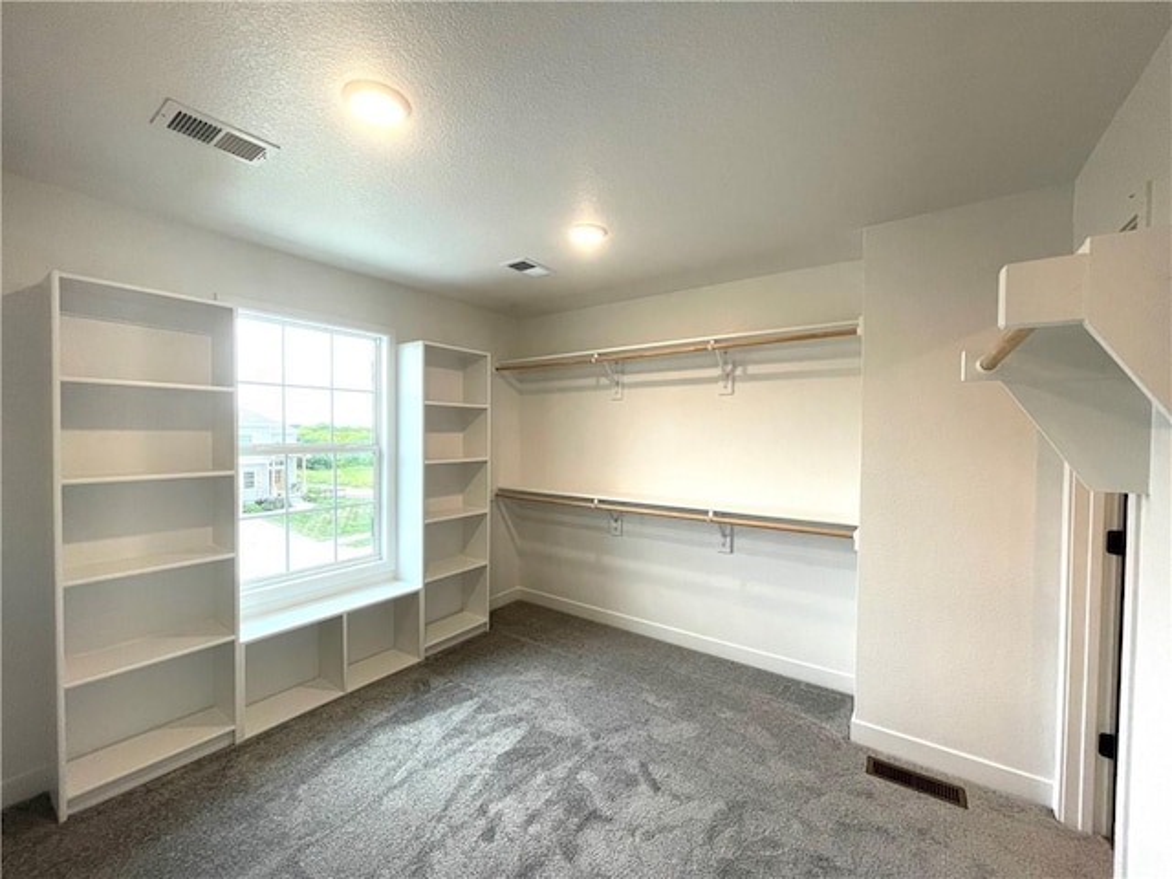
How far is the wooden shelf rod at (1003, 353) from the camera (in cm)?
103.9
